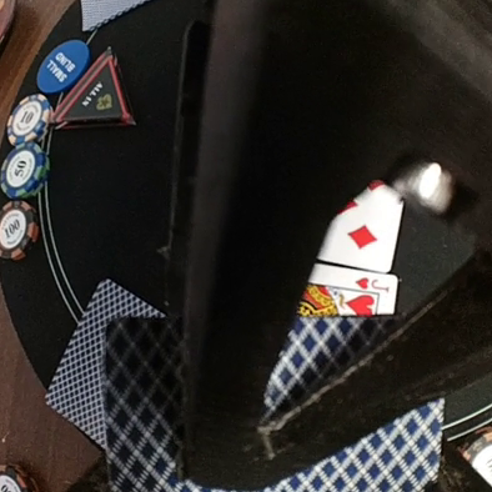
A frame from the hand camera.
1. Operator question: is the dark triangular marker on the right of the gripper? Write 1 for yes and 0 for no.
0
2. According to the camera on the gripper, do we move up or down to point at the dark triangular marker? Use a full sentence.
In image space, the end effector points at the dark triangular marker after moving up.
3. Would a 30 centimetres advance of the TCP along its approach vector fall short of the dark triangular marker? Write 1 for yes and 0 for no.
0
